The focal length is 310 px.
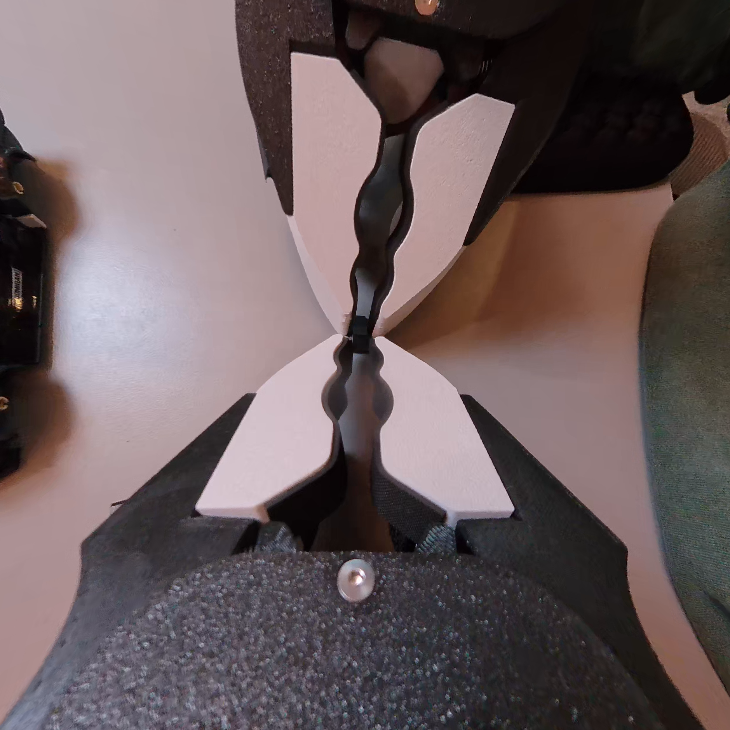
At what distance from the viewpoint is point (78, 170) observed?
15.4 cm

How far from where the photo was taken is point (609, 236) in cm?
19.4

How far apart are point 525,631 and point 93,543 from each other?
14.9cm

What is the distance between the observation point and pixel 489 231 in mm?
182

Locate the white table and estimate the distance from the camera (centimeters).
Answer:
[150, 194], 15.7 centimeters

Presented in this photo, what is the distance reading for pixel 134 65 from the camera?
17.2cm

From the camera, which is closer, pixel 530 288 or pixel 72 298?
pixel 72 298

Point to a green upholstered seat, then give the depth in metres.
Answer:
(695, 395), 0.156 metres

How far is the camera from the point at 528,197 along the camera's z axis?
192 mm

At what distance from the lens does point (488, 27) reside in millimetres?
79

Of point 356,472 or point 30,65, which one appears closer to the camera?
point 356,472

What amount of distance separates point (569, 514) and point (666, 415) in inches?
5.91

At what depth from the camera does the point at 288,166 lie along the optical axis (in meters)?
0.097

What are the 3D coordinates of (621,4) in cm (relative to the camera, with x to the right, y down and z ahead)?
(13.1, -18.4, 16.0)

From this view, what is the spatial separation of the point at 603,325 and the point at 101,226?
0.881 feet

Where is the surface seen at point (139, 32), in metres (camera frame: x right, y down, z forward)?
(-0.129, -0.191, 0.177)

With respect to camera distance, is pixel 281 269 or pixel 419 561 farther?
pixel 281 269

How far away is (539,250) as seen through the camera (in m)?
0.184

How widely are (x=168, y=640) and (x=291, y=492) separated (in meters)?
0.028
